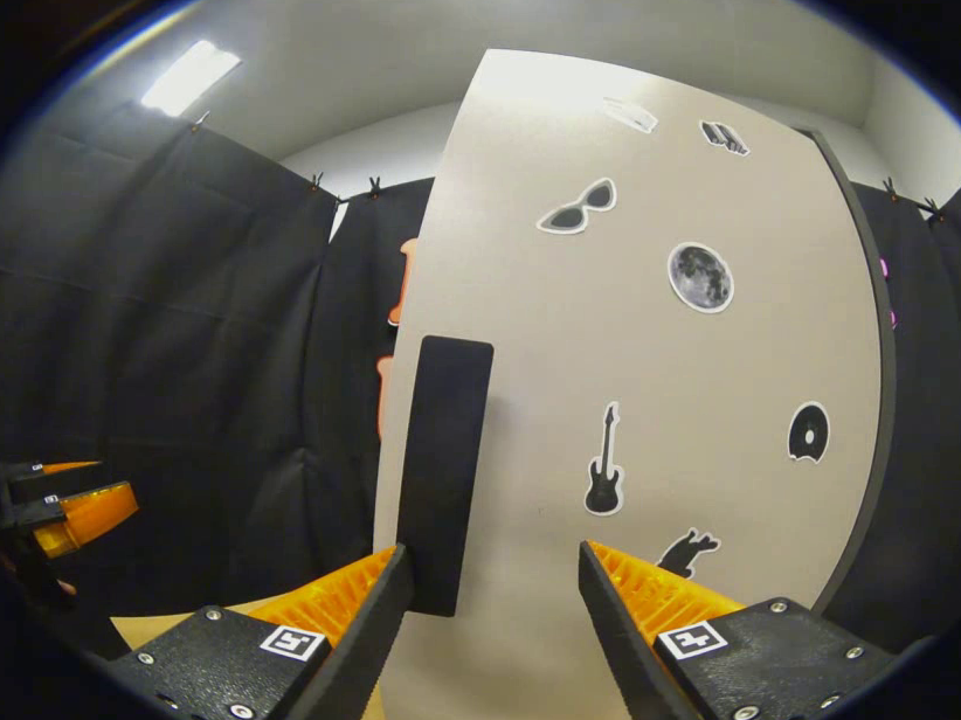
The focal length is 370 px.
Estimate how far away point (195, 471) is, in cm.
69.9
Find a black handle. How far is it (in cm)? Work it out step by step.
Pixel: (442, 473)
Edge pixels: (404, 471), (473, 481)
Span in pixels = sqrt((473 - 404)^2 + (481 - 471)^2) = 70 px
Physical span ≈ 2.9 cm
Depth = focal length * physical span / span in pixels = 370 * 2.9 / 70 = 15.3 cm
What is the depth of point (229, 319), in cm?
77.3
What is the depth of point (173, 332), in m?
0.722
